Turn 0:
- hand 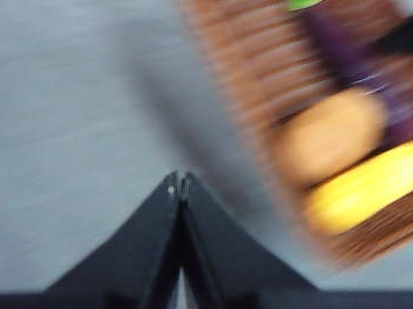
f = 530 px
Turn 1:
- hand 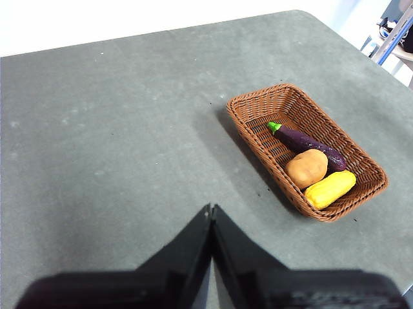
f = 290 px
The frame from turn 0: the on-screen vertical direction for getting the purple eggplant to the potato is down
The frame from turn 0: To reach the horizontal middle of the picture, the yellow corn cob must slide left.
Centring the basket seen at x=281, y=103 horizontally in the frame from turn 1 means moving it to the left.
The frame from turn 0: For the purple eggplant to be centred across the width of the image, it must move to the left.
